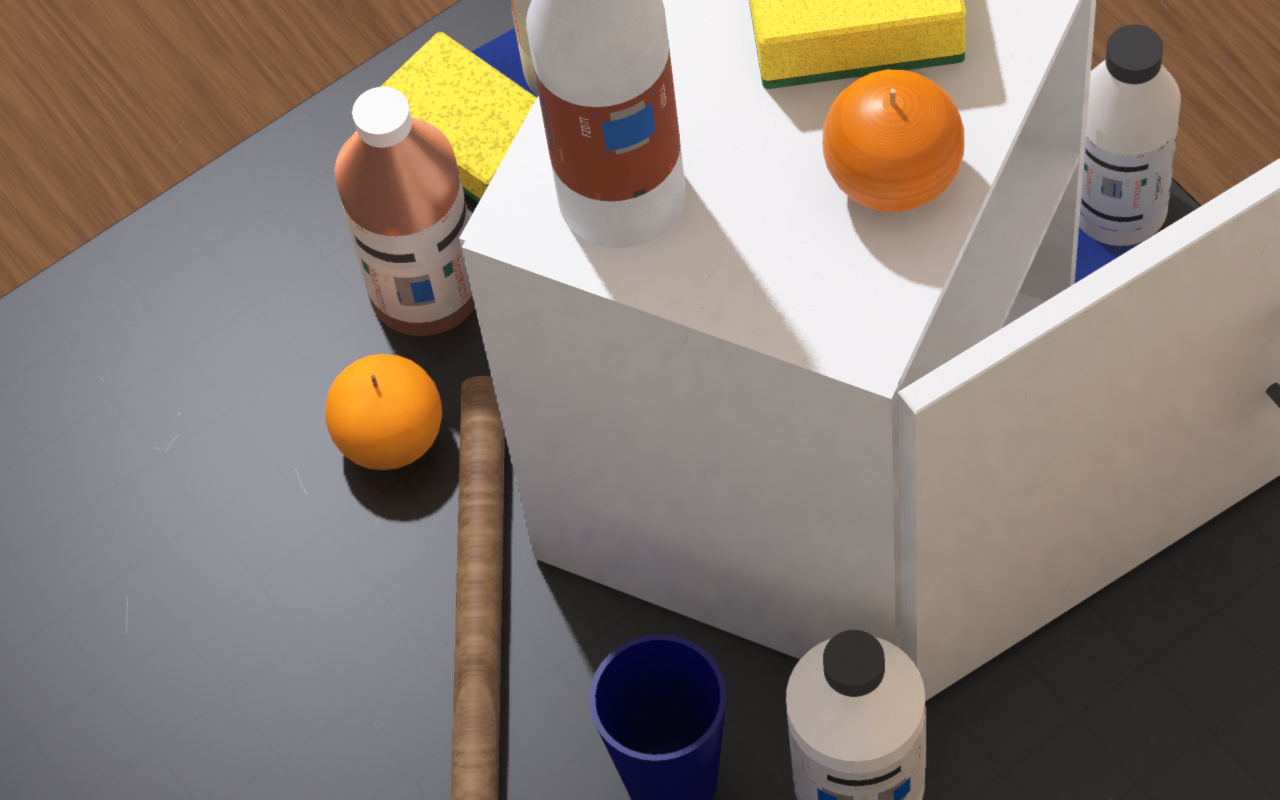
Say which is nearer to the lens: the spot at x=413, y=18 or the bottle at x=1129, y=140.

I'd say the bottle at x=1129, y=140.

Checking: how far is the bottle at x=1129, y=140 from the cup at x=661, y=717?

Roughly 0.40 meters in a straight line.

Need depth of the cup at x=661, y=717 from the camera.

Depth: 1.71 meters.

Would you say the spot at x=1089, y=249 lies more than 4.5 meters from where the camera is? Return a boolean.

False

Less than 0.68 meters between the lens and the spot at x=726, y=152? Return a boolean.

False

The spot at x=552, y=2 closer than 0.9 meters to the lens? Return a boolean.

False

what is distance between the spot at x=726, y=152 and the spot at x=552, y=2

My estimate is 0.18 meters.

